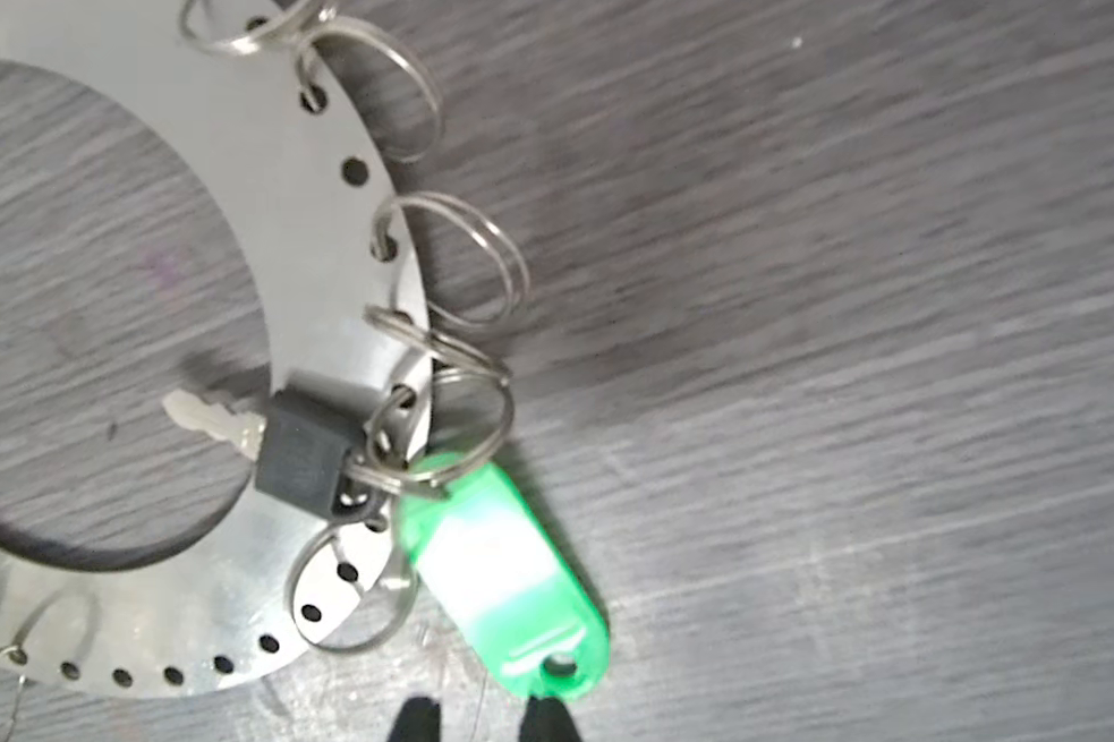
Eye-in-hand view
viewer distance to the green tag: 5.0 in
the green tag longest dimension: 1.6 in
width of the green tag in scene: 0.8 in
